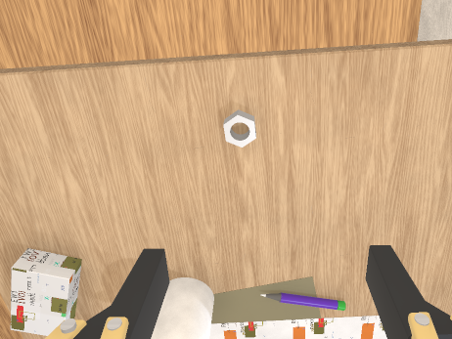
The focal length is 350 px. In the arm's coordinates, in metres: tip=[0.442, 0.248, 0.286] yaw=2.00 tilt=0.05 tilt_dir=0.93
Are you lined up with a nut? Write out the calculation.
Nut: at (238, 137)
Where the gripper would land: (259, 102)
Error right in the picture ≈ -0.024 m
Error up in the picture ≈ -0.035 m
Picture right, in the arm's axes = (cos(yaw), sin(yaw)) = (cos(2.00), sin(2.00)) = (-0.416, 0.909)
Picture up, in the arm's axes = (-sin(yaw), cos(yaw)) = (-0.909, -0.416)
Move = error right × picture right + error up × picture up = -0.024 × (-0.416, 0.909) + (-0.035) × (-0.909, -0.416) = (0.042, -0.007) m
Target = tip + move = (0.442, 0.248) + (0.042, -0.007) = (0.484, 0.241) m
Distance to move = √(0.042² + (-0.007)²) = 0.043 m
Lined up (within 0.02 m)? 0.043 ≥ 0.02, so no
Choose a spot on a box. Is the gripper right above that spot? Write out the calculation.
Box: at (43, 291)
Where the gripper would land: (259, 102)
Error right in the picture ≈ -0.268 m
Error up in the picture ≈ -0.220 m
Picture right, in the arm's axes = (cos(yaw), sin(yaw)) = (cos(2.00), sin(2.00)) = (-0.416, 0.909)
Picture up, in the arm's axes = (-sin(yaw), cos(yaw)) = (-0.909, -0.416)
Move = error right × picture right + error up × picture up = -0.268 × (-0.416, 0.909) + (-0.220) × (-0.909, -0.416) = (0.311, -0.152) m
Target = tip + move = (0.442, 0.248) + (0.311, -0.152) = (0.753, 0.096) m
Distance to move = √(0.311² + (-0.152)²) = 0.346 m
Lined up (within 0.02 m)? 0.346 ≥ 0.02, so no
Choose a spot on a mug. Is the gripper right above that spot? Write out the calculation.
Mug: at (180, 335)
Where the gripper would land: (259, 102)
Error right in the picture ≈ -0.096 m
Error up in the picture ≈ -0.242 m
Picture right, in the arm's axes = (cos(yaw), sin(yaw)) = (cos(2.00), sin(2.00)) = (-0.416, 0.909)
Picture up, in the arm's axes = (-sin(yaw), cos(yaw)) = (-0.909, -0.416)
Move = error right × picture right + error up × picture up = -0.096 × (-0.416, 0.909) + (-0.242) × (-0.909, -0.416) = (0.260, 0.013) m
Target = tip + move = (0.442, 0.248) + (0.260, 0.013) = (0.702, 0.261) m
Distance to move = √(0.260² + 0.013²) = 0.260 m
Lined up (within 0.02 m)? 0.260 ≥ 0.02, so no
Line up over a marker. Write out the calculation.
Marker: at (307, 301)
Where the gripper would land: (259, 102)
Error right in the picture ≈ 0.059 m
Error up in the picture ≈ -0.280 m
Picture right, in the arm's axes = (cos(yaw), sin(yaw)) = (cos(2.00), sin(2.00)) = (-0.416, 0.909)
Picture up, in the arm's axes = (-sin(yaw), cos(yaw)) = (-0.909, -0.416)
Move = error right × picture right + error up × picture up = 0.059 × (-0.416, 0.909) + (-0.280) × (-0.909, -0.416) = (0.230, 0.170) m
Target = tip + move = (0.442, 0.248) + (0.230, 0.170) = (0.672, 0.418) m
Distance to move = √(0.230² + 0.170²) = 0.286 m
Already lined up (within 0.02 m)? 0.286 ≥ 0.02, so no
